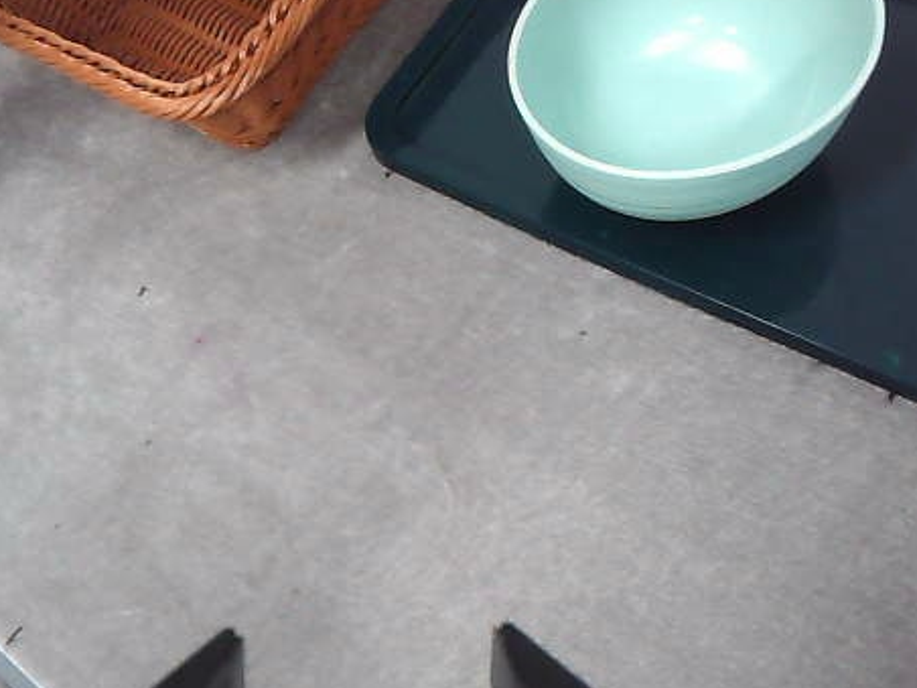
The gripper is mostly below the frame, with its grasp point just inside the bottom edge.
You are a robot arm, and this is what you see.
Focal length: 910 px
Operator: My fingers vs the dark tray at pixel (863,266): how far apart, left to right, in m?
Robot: right 0.171m
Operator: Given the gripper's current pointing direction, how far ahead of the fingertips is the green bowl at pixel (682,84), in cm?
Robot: 28.6cm
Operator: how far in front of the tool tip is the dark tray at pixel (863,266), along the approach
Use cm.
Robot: 21.1cm
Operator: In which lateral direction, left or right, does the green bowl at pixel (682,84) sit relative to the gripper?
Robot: right
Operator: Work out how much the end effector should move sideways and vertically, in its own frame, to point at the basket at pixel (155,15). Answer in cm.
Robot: left 10.6cm; up 10.4cm
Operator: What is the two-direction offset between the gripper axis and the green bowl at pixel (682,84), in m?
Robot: right 0.126m; up 0.071m
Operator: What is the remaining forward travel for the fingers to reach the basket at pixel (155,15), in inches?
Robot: 16.3in
